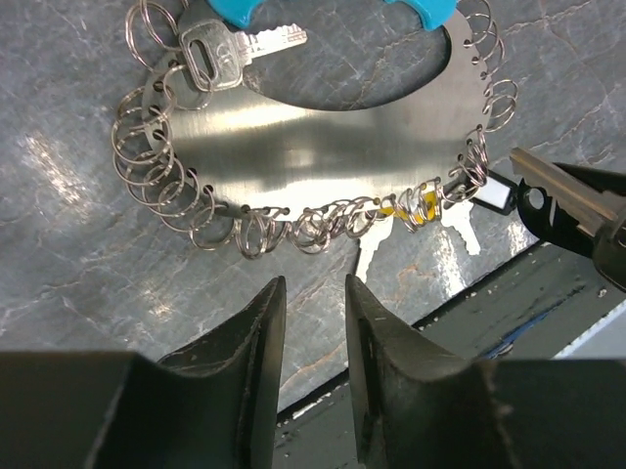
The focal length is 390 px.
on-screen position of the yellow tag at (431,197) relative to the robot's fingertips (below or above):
above
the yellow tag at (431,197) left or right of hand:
right
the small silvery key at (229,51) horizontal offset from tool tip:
3 cm left
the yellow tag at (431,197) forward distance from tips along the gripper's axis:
7 cm
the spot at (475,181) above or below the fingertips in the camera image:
above
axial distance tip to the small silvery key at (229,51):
7 cm
